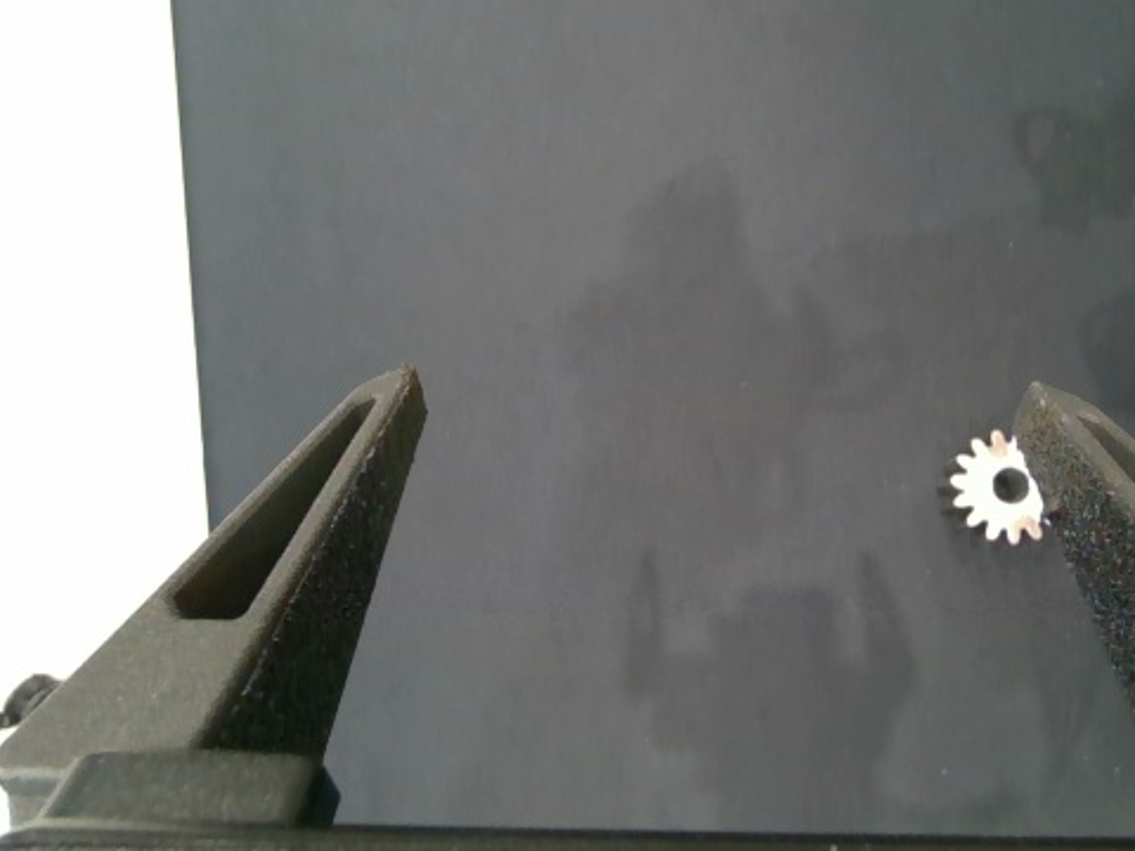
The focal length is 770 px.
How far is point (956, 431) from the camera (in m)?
0.374
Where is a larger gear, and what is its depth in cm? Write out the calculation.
Position in the image: (996, 485)
Edges: (972, 442), (1015, 542)
Apparent size = √((1015 - 972)² + (542 - 442)²) = 109 px
True size ≈ 4.9 cm
Depth = focal length × true size / apparent size = 770 × 4.9 / 109 = 34.6 cm
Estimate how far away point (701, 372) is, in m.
0.398
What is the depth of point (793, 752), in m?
0.359
